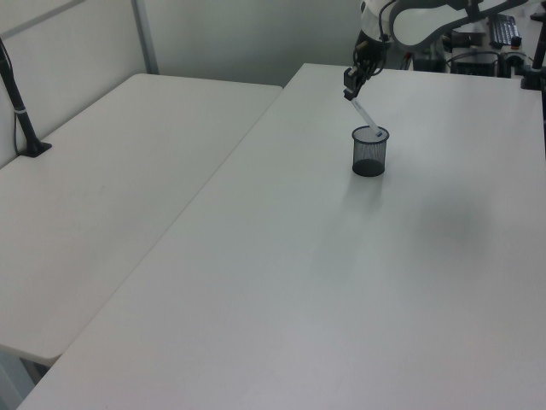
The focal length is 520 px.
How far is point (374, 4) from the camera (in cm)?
108.4
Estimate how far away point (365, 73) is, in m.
1.199
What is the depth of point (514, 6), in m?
0.890
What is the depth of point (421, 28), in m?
0.958
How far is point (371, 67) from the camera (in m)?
1.215
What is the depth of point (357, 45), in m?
1.167
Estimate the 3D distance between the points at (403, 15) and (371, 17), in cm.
14.1
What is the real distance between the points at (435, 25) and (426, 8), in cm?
3.5
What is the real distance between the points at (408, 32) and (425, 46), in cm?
4.5
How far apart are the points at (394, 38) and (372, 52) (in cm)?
13.9
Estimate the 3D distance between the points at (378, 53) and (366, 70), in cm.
5.6
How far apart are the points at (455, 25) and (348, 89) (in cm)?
35.0
